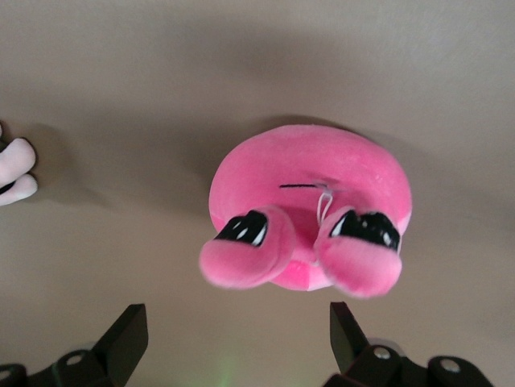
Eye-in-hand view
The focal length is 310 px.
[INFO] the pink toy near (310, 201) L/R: right
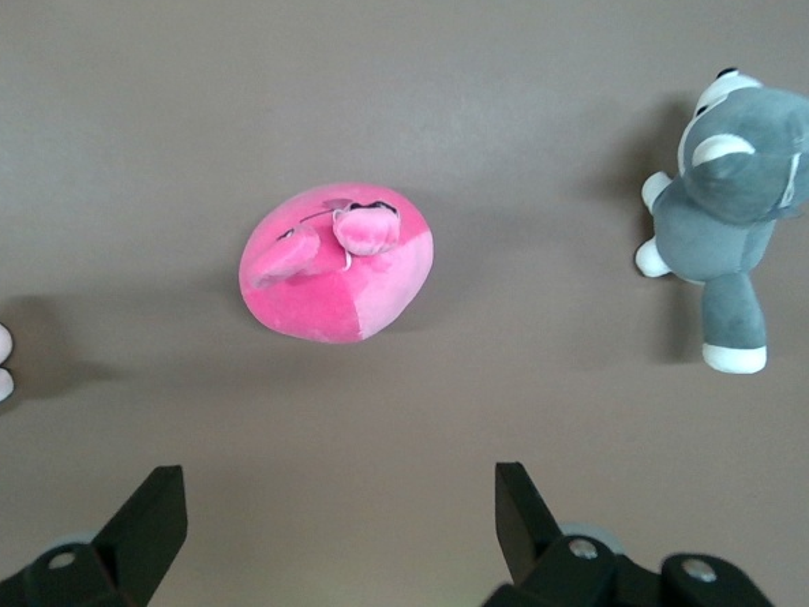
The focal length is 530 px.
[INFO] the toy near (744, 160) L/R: right
